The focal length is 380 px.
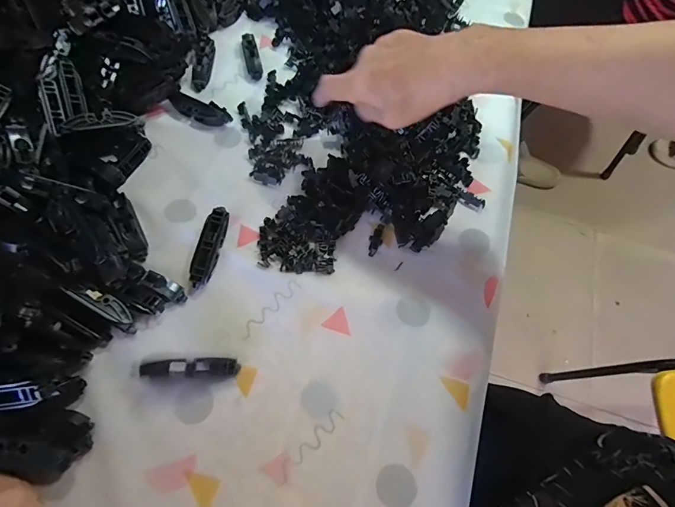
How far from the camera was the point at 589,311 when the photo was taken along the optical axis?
3.273ft

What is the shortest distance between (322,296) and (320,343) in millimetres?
44

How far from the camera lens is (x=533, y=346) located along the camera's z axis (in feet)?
3.056

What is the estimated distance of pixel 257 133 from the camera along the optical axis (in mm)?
436

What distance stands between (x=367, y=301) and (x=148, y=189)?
10.23 inches

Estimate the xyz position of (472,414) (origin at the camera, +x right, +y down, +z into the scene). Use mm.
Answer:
(119, 142, 330)

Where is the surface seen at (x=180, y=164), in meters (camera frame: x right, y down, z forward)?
(-0.175, -0.099, 0.417)

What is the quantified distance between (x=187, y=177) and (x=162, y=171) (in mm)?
28

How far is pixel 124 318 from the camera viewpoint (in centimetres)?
32.8

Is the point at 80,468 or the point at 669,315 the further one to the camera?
the point at 669,315

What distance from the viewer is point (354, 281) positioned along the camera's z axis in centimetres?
37.1

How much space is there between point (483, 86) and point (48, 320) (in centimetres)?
38.6

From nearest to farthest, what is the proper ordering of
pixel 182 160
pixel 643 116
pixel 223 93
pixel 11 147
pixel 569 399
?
pixel 643 116 → pixel 11 147 → pixel 182 160 → pixel 223 93 → pixel 569 399

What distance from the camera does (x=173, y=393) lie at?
320 millimetres

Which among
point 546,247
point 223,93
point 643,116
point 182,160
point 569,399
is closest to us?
point 643,116

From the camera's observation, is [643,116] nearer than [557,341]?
Yes

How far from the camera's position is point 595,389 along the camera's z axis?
0.876m

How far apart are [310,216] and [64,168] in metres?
0.251

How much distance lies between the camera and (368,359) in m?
0.345

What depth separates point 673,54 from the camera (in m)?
0.229

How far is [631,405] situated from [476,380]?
2.623 feet

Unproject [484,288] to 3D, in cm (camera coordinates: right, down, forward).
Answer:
(14.9, 3.5, 38.0)

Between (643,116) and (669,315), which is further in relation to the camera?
(669,315)
